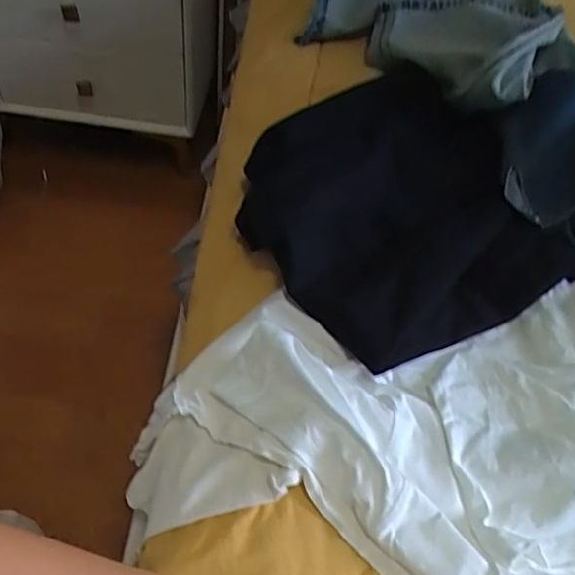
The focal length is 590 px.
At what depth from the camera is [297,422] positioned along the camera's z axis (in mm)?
491

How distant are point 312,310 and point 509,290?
21.1 cm

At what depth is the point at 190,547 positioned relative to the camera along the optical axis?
461 mm

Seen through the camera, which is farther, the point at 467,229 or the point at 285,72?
the point at 285,72

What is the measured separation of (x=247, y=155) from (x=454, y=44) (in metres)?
0.29

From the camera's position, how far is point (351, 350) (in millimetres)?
548

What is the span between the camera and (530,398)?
0.54m

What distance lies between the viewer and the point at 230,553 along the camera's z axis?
452 millimetres

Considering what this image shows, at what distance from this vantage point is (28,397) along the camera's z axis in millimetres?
1019

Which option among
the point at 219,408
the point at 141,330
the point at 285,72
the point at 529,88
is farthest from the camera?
the point at 141,330

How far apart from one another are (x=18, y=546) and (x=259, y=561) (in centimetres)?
19.8

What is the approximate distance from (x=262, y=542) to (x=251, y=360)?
0.16 meters

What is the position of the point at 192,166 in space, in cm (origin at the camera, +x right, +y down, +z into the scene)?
(-21.0, -26.3, 130.5)

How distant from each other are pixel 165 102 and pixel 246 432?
2.922ft

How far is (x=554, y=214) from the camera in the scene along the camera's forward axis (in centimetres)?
65.3

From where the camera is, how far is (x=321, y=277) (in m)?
0.57

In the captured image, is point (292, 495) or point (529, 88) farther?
point (529, 88)

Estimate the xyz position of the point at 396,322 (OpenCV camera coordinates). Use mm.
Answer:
(100, 33, 555)

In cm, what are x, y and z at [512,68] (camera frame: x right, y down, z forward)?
(23.5, -22.9, 67.8)

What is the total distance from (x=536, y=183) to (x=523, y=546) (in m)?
0.38

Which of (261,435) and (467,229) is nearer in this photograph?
(261,435)

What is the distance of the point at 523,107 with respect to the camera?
0.70 metres

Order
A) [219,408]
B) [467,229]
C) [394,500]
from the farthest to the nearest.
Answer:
[467,229]
[219,408]
[394,500]
